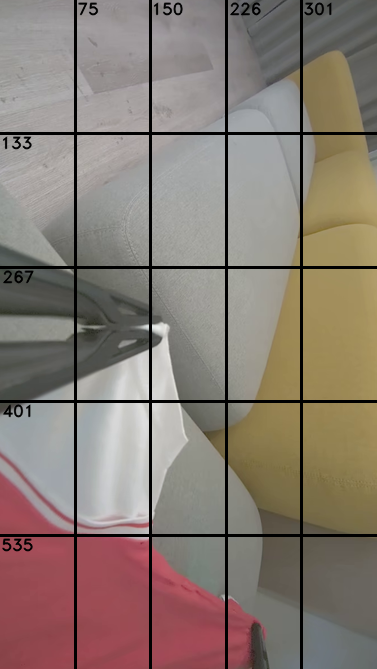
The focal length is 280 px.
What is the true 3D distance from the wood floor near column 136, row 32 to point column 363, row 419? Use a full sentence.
The distance of the wood floor near column 136, row 32 from point column 363, row 419 is about 154.9 cm.
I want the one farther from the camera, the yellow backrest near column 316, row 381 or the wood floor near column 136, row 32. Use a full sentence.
Comparing how far the yellow backrest near column 316, row 381 and the wood floor near column 136, row 32 are from the camera, the farther is the wood floor.
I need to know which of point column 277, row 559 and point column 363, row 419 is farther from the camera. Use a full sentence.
Comparing how far point column 277, row 559 and point column 363, row 419 are from the camera, the farther is point column 277, row 559.
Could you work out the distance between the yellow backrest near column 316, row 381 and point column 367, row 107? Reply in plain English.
Straight-line distance, the yellow backrest near column 316, row 381 to point column 367, row 107: 307.4 cm.
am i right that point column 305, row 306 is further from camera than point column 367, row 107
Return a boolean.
False
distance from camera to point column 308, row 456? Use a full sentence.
In camera coordinates, point column 308, row 456 has a depth of 60.0 cm.
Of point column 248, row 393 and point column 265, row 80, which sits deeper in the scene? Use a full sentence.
Depth comparison of point column 248, row 393 and point column 265, row 80: the farther is point column 265, row 80.
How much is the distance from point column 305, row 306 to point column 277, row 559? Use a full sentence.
The vector from point column 305, row 306 to point column 277, row 559 has a length of 73.7 cm.
